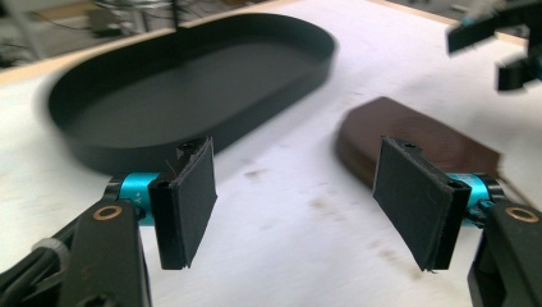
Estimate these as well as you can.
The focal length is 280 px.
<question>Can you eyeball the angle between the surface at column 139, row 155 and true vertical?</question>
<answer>0°</answer>
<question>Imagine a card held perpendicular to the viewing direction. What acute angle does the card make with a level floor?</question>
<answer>46°</answer>
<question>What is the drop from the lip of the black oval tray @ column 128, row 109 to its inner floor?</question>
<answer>2.8 centimetres</answer>
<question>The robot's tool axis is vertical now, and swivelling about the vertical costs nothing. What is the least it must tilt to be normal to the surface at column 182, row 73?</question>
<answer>1°</answer>
